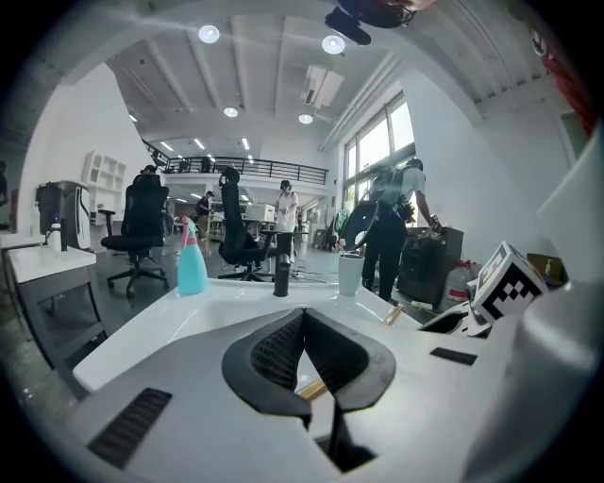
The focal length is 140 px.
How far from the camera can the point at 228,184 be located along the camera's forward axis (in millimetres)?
1087

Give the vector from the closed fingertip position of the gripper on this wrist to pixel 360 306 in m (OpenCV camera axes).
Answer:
(0.153, 0.134, 0.252)

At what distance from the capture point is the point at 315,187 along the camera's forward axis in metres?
6.564

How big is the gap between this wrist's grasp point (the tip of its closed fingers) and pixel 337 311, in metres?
0.272

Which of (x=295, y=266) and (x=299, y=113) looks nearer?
(x=295, y=266)

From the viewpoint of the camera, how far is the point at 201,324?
0.228 metres

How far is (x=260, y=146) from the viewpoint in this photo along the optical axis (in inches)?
228.05

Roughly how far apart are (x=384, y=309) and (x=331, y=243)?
5.076 metres

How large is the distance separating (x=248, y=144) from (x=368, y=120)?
201.30 inches

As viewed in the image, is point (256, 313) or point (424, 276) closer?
point (256, 313)

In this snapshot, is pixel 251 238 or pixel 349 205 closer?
pixel 251 238

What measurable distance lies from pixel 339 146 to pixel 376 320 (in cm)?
694.9

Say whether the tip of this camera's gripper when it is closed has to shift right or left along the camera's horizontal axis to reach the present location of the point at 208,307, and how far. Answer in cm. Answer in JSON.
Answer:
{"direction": "left", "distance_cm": 22.8}

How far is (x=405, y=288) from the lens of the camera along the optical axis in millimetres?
1661

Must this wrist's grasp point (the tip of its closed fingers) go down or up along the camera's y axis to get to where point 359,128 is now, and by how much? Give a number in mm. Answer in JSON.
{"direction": "up", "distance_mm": 4276}

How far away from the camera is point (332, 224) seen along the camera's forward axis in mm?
5265

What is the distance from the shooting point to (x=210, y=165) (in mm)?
5558

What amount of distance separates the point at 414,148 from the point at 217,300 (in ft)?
13.312

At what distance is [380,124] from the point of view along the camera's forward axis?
348.8 cm

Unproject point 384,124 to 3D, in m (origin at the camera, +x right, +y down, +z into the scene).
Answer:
(2.529, -3.560, 3.327)

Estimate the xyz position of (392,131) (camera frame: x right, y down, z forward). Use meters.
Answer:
(2.482, -2.989, 3.010)

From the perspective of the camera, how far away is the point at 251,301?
33.9 cm

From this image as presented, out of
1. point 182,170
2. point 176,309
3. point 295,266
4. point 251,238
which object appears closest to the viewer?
point 176,309

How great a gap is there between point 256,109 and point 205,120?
2.424 metres

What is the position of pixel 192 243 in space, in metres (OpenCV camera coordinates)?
(-0.286, 0.012, 0.321)

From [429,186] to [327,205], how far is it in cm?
472.1

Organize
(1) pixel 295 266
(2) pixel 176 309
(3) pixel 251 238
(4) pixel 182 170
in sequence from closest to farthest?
(2) pixel 176 309, (3) pixel 251 238, (1) pixel 295 266, (4) pixel 182 170
